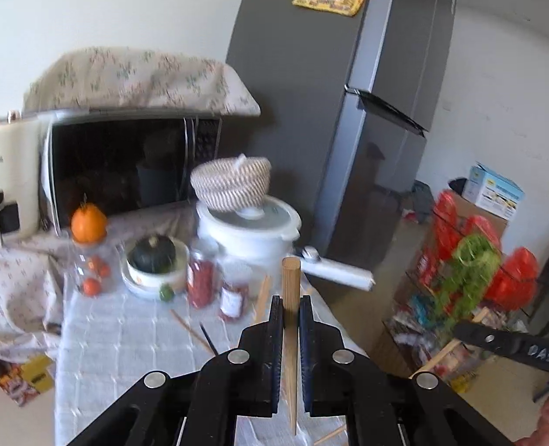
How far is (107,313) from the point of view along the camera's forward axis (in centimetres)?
46.4

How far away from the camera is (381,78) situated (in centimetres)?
59.2

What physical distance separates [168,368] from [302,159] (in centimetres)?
62.9

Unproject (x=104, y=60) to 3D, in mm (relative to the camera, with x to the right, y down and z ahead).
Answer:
(-347, -330, 388)

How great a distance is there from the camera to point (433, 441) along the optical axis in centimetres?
3.7

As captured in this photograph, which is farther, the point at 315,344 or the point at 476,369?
the point at 476,369

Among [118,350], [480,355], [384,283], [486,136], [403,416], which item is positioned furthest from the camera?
[486,136]

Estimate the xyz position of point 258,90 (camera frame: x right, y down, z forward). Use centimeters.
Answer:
(-5.9, -44.3, 82.3)

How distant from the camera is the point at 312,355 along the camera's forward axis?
7.7 centimetres

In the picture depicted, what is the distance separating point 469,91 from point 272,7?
2.439 meters

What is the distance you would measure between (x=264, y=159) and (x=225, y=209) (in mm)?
138

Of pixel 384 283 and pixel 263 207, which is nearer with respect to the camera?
pixel 263 207

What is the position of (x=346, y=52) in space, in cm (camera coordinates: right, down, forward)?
(18.1, -45.7, 59.4)

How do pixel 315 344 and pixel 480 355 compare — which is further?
pixel 480 355

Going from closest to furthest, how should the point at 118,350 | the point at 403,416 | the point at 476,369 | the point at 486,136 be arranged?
the point at 403,416 < the point at 118,350 < the point at 476,369 < the point at 486,136

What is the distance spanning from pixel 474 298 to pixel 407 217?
7.604 feet

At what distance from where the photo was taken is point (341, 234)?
2.648ft

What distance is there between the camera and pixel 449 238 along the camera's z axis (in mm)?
542

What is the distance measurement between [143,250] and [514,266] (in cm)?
81.2

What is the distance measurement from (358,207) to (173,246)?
564mm

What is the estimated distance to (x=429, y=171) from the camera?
2485 mm

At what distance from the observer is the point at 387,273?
4.761 feet

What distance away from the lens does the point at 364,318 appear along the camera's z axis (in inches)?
41.69
